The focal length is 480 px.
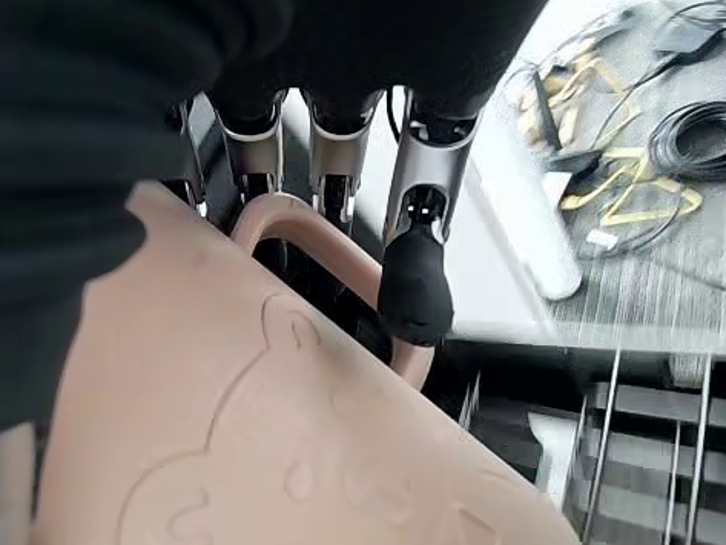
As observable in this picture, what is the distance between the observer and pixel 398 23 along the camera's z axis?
0.234ft

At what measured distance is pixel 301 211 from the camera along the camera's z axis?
0.141 m

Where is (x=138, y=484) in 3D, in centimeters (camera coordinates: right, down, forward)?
(-3.4, 3.2, 6.9)

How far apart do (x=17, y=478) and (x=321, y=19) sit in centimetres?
7.2

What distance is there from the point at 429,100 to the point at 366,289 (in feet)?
0.214

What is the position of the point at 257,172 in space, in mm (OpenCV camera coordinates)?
(-30, -29, 137)

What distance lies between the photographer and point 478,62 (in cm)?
8.3

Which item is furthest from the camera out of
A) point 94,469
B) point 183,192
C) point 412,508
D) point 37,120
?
point 183,192

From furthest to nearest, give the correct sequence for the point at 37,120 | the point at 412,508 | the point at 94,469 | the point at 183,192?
the point at 183,192, the point at 412,508, the point at 94,469, the point at 37,120

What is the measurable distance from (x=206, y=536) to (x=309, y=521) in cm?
1.7

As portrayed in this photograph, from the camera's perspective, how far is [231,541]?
7.1 centimetres

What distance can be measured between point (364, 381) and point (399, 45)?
0.200 ft

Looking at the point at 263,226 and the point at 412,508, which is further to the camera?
the point at 263,226

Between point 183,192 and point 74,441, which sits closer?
point 74,441

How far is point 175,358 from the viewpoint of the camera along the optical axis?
0.079 meters

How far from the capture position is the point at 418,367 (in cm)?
13.0

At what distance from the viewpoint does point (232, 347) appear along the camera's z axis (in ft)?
0.282

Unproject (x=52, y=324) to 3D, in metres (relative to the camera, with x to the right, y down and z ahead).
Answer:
(-0.037, 0.006, 0.054)

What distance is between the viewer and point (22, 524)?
0.188ft

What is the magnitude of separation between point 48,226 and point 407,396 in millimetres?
77

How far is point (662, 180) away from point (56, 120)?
104.4 cm

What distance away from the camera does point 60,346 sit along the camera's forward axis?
0.184 feet

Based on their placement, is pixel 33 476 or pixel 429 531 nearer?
pixel 33 476
